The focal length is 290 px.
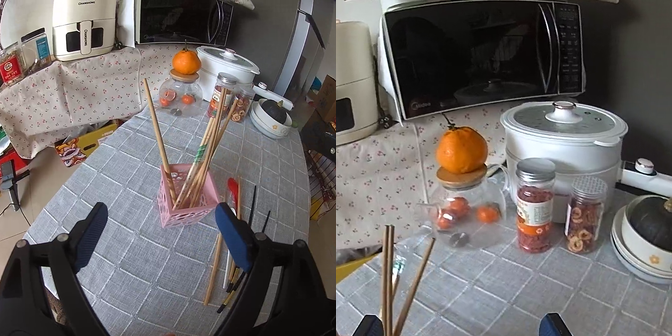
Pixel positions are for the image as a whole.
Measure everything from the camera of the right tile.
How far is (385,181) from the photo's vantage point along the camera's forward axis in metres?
0.65

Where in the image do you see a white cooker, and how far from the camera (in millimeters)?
(562, 135), 438 millimeters

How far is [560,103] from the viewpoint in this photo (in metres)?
0.52

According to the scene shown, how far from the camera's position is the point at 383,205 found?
0.65 m

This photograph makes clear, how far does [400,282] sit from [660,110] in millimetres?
727

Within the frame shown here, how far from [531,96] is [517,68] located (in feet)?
0.26

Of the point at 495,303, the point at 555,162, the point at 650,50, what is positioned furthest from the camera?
the point at 650,50

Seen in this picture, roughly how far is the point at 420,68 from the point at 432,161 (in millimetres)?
235

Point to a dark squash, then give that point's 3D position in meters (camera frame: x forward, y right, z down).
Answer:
(660,238), at (0.360, 0.225, 0.084)

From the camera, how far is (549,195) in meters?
0.42

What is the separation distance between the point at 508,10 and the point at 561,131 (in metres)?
0.32

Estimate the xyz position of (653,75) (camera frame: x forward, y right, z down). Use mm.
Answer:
(671, 396, -267)

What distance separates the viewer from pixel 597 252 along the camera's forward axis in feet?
1.49

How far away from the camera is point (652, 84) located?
681mm

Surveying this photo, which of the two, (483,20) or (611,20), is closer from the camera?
(483,20)

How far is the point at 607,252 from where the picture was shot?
45.2 centimetres

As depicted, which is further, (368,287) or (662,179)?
(662,179)

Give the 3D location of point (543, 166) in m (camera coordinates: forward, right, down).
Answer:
(0.417, 0.056, -0.004)

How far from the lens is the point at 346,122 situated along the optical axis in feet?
1.87
